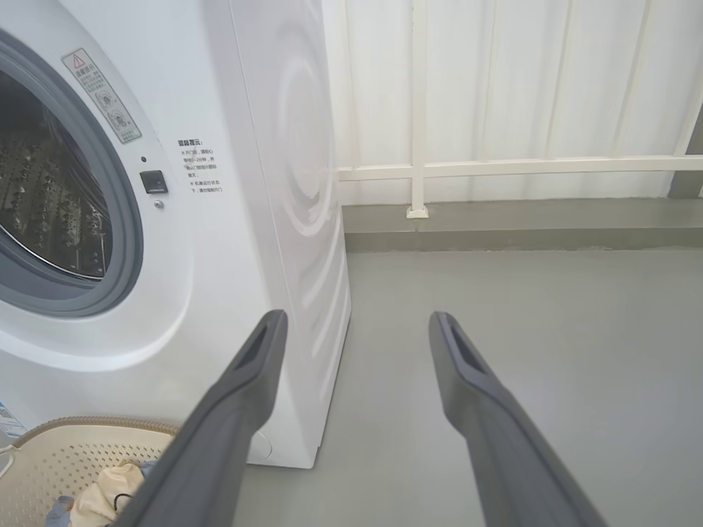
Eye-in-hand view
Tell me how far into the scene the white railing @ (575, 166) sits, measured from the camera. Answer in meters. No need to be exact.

Roughly 1.12m

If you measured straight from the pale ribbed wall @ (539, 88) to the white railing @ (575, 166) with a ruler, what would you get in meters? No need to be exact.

Roughly 0.26m

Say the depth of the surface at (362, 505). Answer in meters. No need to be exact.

Roughly 0.50m

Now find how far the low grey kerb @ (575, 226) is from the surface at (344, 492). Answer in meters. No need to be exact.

Roughly 1.00m

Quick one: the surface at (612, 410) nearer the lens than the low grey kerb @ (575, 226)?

Yes

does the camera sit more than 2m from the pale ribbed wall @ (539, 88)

No

